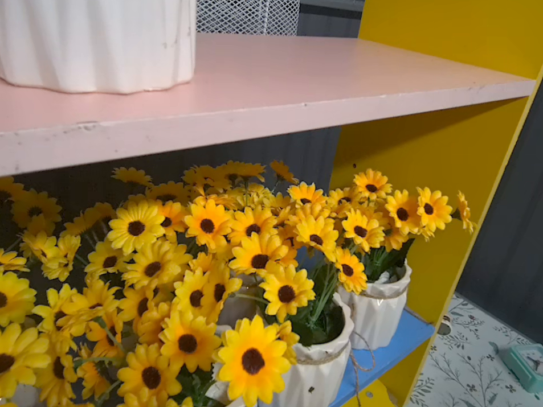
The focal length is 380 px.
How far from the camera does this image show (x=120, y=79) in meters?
0.143

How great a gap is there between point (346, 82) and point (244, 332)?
0.139 m

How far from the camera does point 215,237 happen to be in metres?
0.266

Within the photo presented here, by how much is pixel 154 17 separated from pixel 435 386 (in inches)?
23.06

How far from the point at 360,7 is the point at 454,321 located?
54.4cm

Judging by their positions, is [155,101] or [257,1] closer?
[155,101]

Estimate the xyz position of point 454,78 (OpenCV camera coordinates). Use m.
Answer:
(0.133, -0.085, 0.282)

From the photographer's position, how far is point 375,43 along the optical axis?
425mm

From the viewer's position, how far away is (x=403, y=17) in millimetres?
411

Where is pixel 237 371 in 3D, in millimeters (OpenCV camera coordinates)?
(-16, 75, 181)

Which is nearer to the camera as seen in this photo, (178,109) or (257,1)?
(178,109)

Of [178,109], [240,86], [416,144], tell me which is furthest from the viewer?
[416,144]

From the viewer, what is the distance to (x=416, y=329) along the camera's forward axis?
439 mm

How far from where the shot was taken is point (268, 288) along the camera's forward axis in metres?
0.257

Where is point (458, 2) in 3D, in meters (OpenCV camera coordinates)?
(0.176, -0.177, 0.364)

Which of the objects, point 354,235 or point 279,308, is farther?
point 354,235

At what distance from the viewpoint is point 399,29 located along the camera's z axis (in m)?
0.417

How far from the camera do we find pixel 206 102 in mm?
152

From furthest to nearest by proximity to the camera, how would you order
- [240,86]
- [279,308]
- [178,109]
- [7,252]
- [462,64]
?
[462,64] > [7,252] > [279,308] > [240,86] > [178,109]

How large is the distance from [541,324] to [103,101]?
826 millimetres

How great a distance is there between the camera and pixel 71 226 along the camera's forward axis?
0.312 meters

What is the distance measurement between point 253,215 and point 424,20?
0.887 feet

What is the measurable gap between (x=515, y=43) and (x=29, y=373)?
1.346 feet
